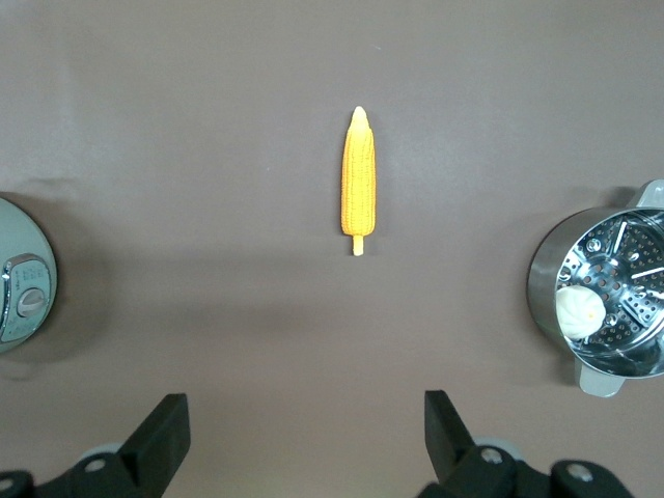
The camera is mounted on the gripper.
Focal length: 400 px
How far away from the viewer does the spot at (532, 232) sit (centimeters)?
Its depth is about 60.1 cm.

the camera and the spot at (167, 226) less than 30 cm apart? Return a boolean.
false

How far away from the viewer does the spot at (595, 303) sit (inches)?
Estimated at 22.7 in.

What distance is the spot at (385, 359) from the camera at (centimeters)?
Approximately 62.8 cm.

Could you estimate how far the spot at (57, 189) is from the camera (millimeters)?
About 600 mm from the camera.

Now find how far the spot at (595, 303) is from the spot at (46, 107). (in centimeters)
Approximately 85.2 cm.

